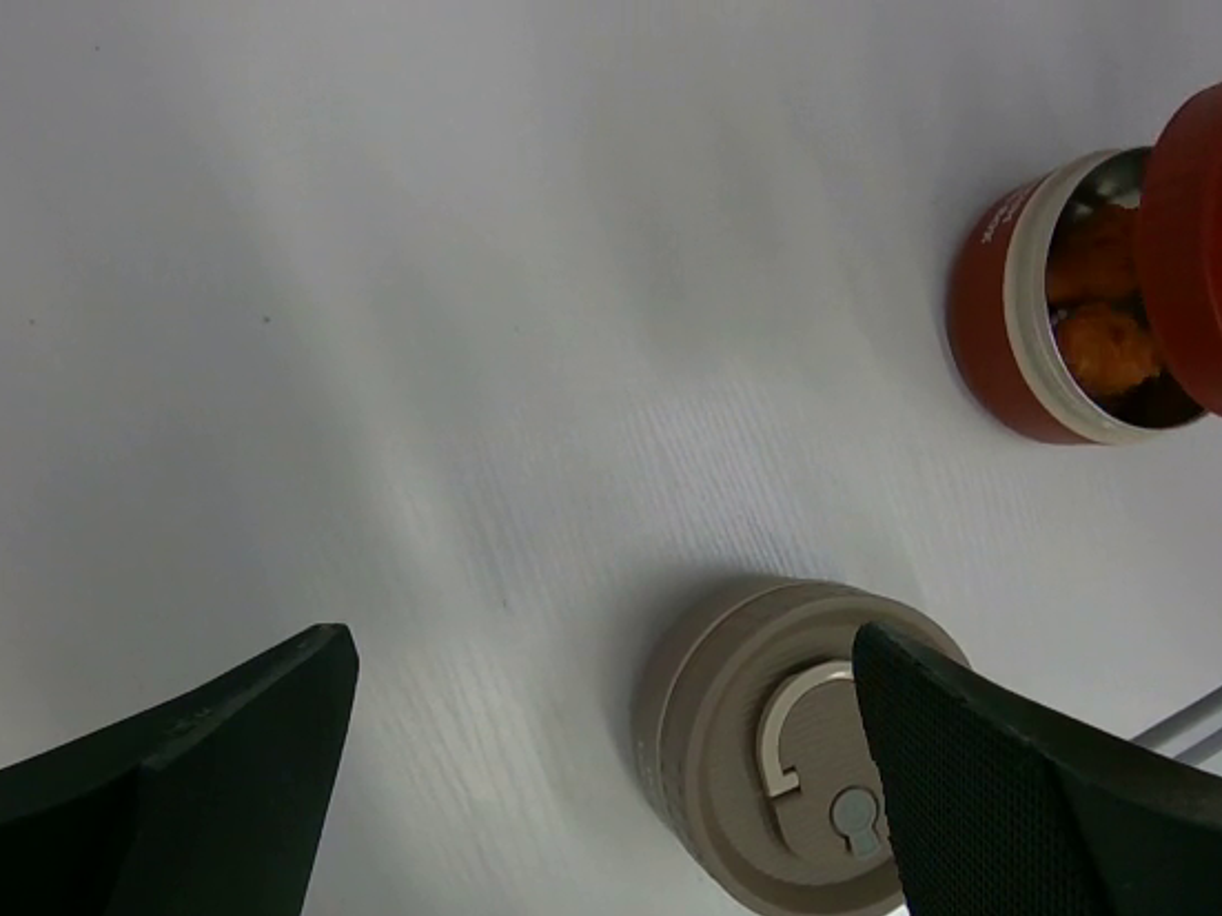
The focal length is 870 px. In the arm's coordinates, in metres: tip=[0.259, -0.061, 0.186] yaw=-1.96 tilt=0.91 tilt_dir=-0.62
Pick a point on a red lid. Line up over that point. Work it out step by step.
Red lid: pixel (1216, 171)
Going straight down, the gripper lands at: (472, 588)
Offset right in the image ≈ 0.217 m
Offset up in the image ≈ 0.130 m
Image right, in the arm's axes = (cos(yaw), sin(yaw)) = (cos(-1.96), sin(-1.96)) = (-0.379, -0.925)
Image up, in the arm's axes = (-sin(yaw), cos(yaw)) = (0.925, -0.379)
Move = offset right × image right + offset up × image up = 0.217 × (-0.379, -0.925) + 0.130 × (0.925, -0.379) = (0.038, -0.250) m
Target = tip + move = (0.259, -0.061) + (0.038, -0.250) = (0.297, -0.311) m
Distance to move = √(0.038² + (-0.250)²) = 0.253 m
Already lined up (within 0.02 m)? 0.253 ≥ 0.02, so no
